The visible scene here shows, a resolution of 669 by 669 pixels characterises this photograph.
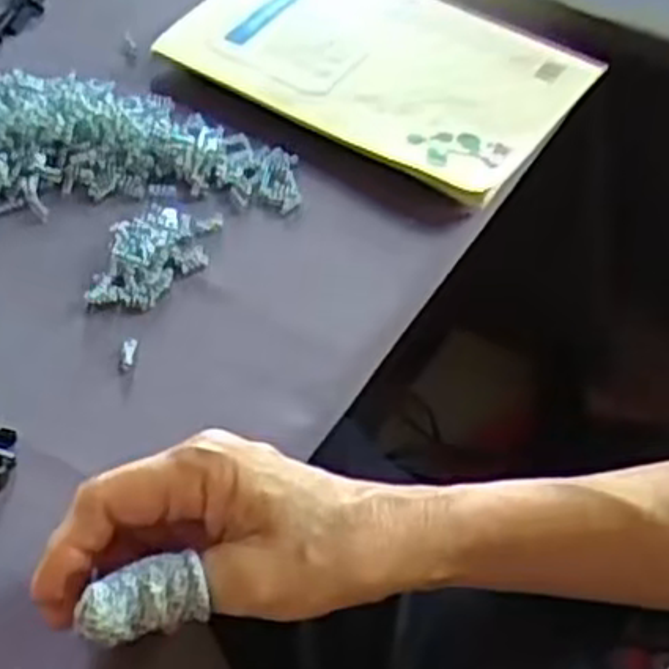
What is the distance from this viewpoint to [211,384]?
17.92 inches

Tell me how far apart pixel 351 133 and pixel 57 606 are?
0.963 feet

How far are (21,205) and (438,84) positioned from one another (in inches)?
8.88

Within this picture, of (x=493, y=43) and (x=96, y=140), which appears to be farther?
(x=493, y=43)

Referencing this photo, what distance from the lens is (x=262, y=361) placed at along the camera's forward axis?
18.37 inches

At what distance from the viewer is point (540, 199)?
0.701 meters

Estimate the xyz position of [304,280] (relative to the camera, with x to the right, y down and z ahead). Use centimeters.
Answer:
(-1.4, -2.5, 50.3)

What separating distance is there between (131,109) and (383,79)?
13.4cm

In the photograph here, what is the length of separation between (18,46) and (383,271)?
0.265 meters

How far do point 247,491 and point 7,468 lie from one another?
0.128 m

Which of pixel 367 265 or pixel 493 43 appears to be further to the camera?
pixel 493 43

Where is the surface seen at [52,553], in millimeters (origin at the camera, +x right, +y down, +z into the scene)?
(-92, 72, 342)

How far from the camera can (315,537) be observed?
344 mm

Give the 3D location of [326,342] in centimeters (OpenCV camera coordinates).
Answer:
(-0.4, 0.4, 48.1)

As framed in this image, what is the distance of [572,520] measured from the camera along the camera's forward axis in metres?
0.374

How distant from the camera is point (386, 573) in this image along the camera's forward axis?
0.354m

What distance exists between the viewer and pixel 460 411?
886 mm

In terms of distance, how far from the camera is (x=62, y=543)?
342 millimetres

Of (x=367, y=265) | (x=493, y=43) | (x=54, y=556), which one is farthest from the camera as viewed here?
(x=493, y=43)

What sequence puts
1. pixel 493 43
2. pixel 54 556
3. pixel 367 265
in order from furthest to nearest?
pixel 493 43 > pixel 367 265 > pixel 54 556

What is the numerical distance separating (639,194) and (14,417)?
1.468ft

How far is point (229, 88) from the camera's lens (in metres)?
0.567

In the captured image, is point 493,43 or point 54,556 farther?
point 493,43
